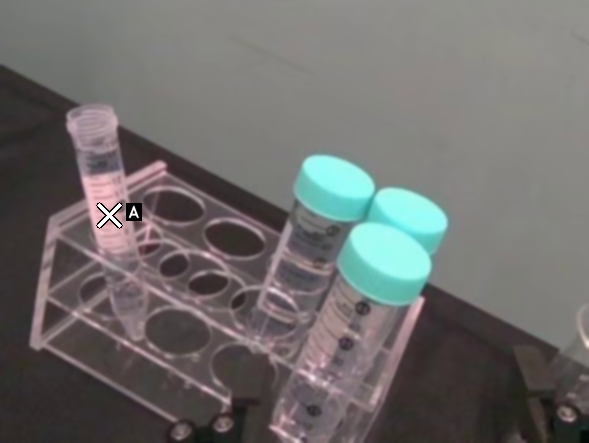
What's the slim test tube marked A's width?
1.6 cm
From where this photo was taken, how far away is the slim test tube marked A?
24.2 cm
